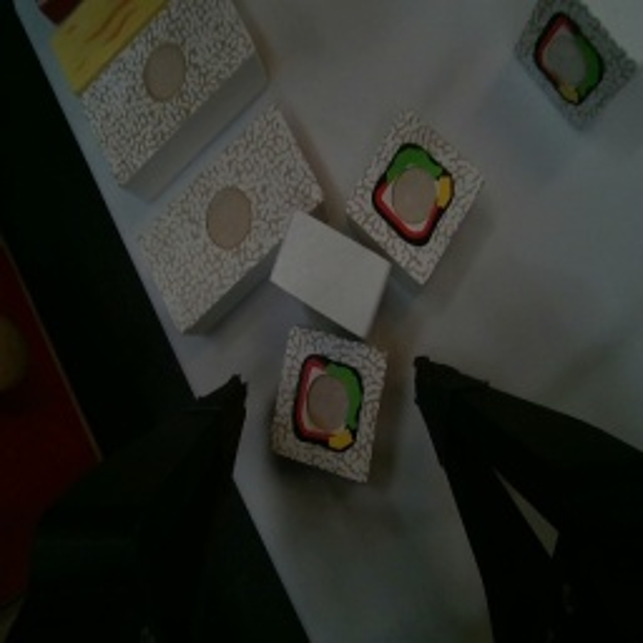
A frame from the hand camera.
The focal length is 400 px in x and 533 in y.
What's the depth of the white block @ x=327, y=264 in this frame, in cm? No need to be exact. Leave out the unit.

14

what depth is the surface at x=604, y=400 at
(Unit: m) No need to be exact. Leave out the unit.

0.16

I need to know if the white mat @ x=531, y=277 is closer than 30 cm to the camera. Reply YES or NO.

YES

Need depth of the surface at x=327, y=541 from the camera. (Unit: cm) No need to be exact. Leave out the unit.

17

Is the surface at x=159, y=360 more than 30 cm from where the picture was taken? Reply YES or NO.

NO

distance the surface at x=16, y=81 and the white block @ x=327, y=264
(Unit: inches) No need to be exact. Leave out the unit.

7

